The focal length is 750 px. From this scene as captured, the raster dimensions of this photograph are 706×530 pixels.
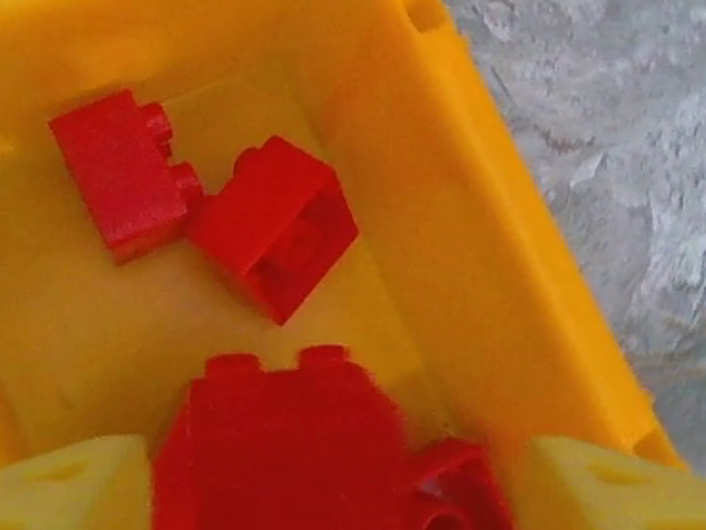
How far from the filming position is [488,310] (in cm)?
15.5

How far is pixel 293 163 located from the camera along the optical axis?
0.170 meters

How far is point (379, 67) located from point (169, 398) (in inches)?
3.84

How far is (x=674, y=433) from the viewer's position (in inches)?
8.81

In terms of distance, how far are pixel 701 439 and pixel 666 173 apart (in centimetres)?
7.9

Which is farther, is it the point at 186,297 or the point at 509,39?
the point at 509,39

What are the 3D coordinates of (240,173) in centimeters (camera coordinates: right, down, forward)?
(-2.6, -2.1, 16.9)

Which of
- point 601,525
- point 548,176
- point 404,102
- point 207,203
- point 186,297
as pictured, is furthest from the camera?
point 548,176

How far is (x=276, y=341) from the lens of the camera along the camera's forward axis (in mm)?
196

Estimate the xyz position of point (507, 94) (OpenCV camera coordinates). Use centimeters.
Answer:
(4.6, -5.1, 22.3)

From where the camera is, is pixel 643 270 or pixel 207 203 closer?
pixel 207 203

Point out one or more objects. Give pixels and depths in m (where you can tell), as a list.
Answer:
- red brick (276, 483)
- yellow bin (509, 234): 0.134 m

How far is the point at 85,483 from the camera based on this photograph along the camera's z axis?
0.252ft

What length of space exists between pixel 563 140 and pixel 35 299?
6.09 inches

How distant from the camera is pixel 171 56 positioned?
16.3 centimetres

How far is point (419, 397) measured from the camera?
20.4 centimetres

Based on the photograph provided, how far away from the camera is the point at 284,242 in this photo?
0.554 feet

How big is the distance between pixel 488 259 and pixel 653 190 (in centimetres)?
11.1
